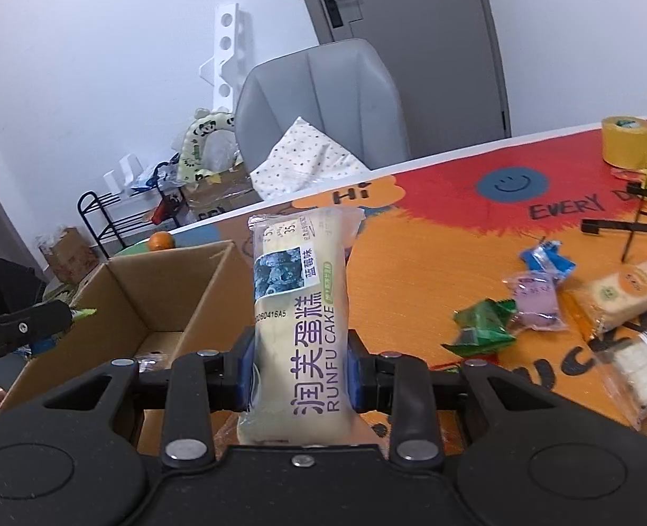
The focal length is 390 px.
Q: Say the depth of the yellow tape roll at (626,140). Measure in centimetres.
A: 37.0 centimetres
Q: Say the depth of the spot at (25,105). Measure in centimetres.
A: 180.3 centimetres
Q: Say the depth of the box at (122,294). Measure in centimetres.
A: 36.9 centimetres
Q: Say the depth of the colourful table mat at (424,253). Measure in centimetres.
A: 39.6 centimetres
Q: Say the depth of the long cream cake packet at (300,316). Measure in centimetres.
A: 13.3 centimetres
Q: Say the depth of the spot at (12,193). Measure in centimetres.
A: 216.4 centimetres
